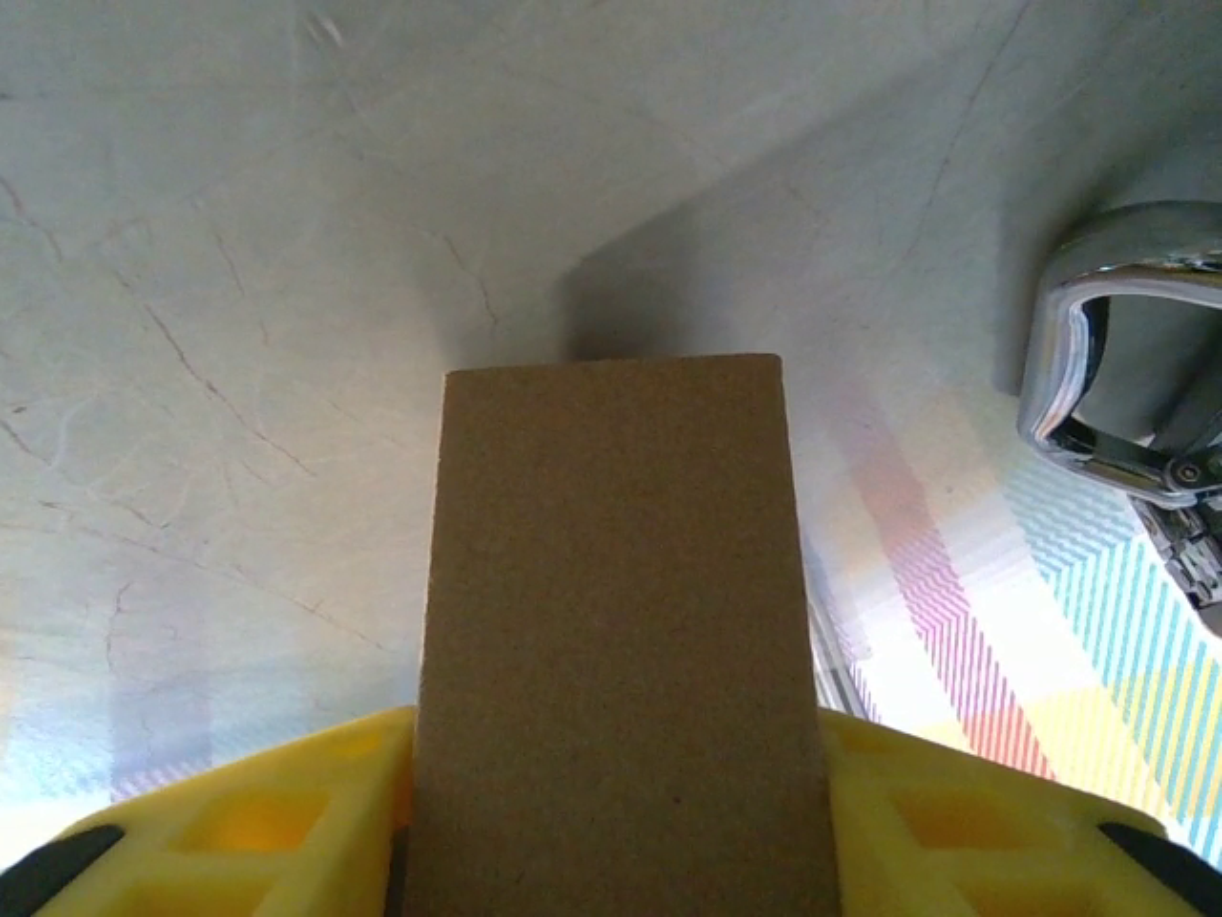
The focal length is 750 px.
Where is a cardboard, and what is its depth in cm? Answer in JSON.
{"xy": [621, 763], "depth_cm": 7.0}
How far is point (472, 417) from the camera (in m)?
0.08
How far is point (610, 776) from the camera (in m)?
0.07
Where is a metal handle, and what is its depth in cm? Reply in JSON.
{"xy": [1148, 249], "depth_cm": 9.4}
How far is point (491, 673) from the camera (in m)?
0.07
